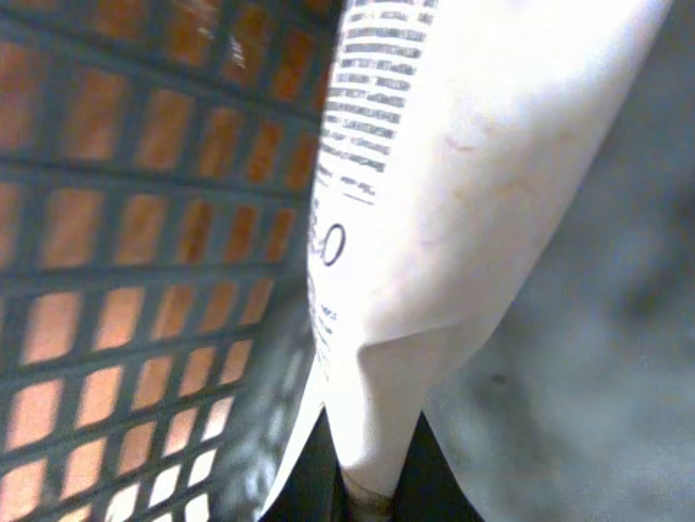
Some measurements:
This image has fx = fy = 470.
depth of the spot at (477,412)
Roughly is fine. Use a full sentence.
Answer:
In this image, the depth of the spot at (477,412) is roughly 19 cm.
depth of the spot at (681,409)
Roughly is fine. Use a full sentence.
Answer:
In this image, the depth of the spot at (681,409) is roughly 15 cm.
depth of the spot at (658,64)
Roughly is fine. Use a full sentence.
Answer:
In this image, the depth of the spot at (658,64) is roughly 15 cm.
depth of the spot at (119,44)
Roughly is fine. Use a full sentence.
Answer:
In this image, the depth of the spot at (119,44) is roughly 15 cm.
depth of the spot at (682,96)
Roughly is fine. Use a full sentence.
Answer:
In this image, the depth of the spot at (682,96) is roughly 15 cm.
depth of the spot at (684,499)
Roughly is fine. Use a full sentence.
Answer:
In this image, the depth of the spot at (684,499) is roughly 16 cm.
